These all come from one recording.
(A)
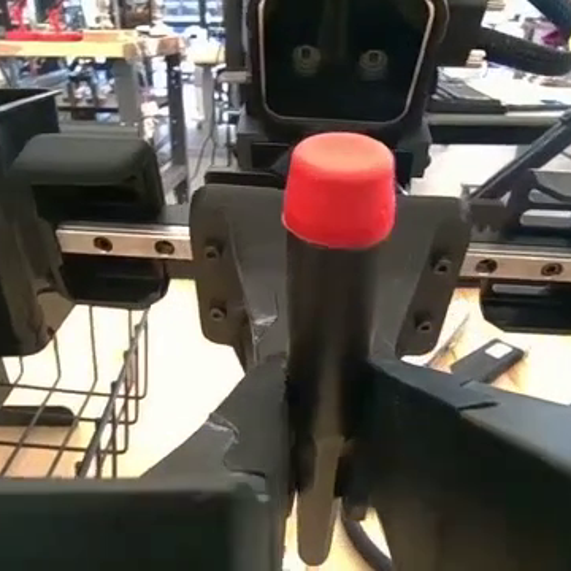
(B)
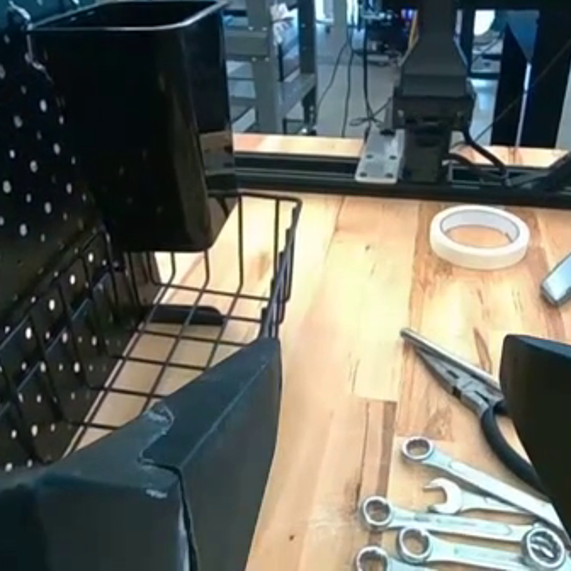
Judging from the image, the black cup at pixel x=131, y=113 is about 149 mm long.
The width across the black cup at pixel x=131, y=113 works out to 87 mm.
